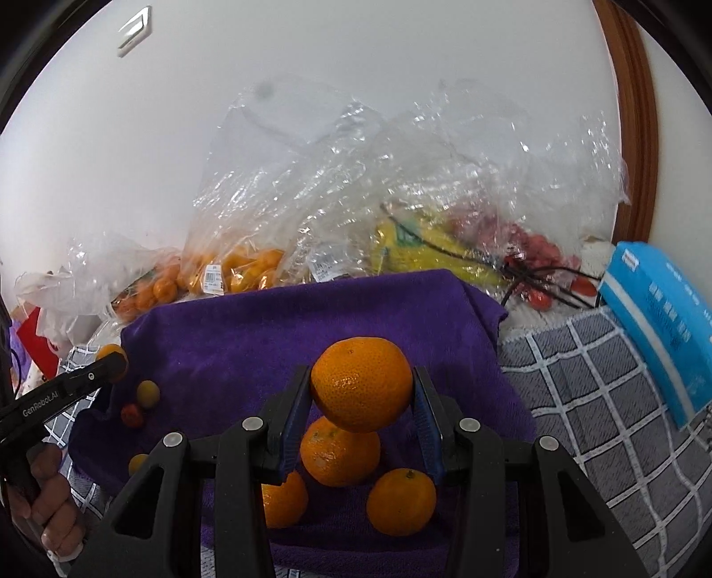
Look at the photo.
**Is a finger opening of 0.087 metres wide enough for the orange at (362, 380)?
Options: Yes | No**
Yes

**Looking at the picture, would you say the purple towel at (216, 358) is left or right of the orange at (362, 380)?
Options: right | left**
left

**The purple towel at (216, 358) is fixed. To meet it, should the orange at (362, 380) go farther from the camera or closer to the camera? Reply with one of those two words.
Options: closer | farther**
farther

